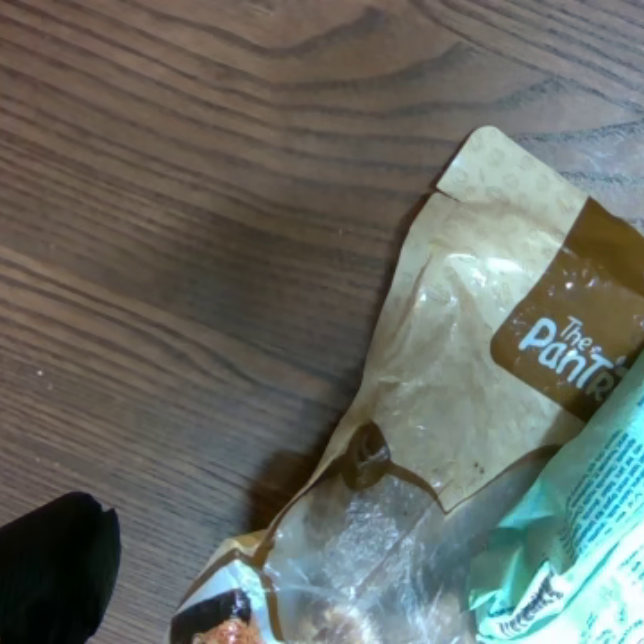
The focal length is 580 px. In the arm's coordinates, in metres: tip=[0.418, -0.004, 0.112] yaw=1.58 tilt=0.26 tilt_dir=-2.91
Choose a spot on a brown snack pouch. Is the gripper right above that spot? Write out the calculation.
Brown snack pouch: pixel (537, 292)
Spot straight below the gripper: (400, 372)
Error right in the image ≈ 0.042 m
Error up in the image ≈ 0.025 m
Image right, in the arm's axes = (cos(yaw), sin(yaw)) = (cos(1.58), sin(1.58)) = (-0.009, 1.000)
Image up, in the arm's axes = (-sin(yaw), cos(yaw)) = (-1.000, -0.009)
Move = error right × image right + error up × image up = 0.042 × (-0.009, 1.000) + 0.025 × (-1.000, -0.009) = (-0.025, 0.042) m
New position = tip + move = (0.418, -0.004) + (-0.025, 0.042) = (0.393, 0.038) m
Distance to move = √((-0.025)² + 0.042²) = 0.049 m
Lined up (within 0.02 m)? 0.049 ≥ 0.02, so no
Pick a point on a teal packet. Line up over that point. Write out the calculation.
Teal packet: pixel (582, 578)
Spot straight below the gripper: (400, 372)
Error right in the image ≈ 0.055 m
Error up in the image ≈ -0.058 m
Image right, in the arm's axes = (cos(yaw), sin(yaw)) = (cos(1.58), sin(1.58)) = (-0.009, 1.000)
Image up, in the arm's axes = (-sin(yaw), cos(yaw)) = (-1.000, -0.009)
Move = error right × image right + error up × image up = 0.055 × (-0.009, 1.000) + (-0.058) × (-1.000, -0.009) = (0.058, 0.056) m
New position = tip + move = (0.418, -0.004) + (0.058, 0.056) = (0.476, 0.052) m
Distance to move = √(0.058² + 0.056²) = 0.081 m
Lined up to begin with (within 0.02 m)? 0.081 ≥ 0.02, so no
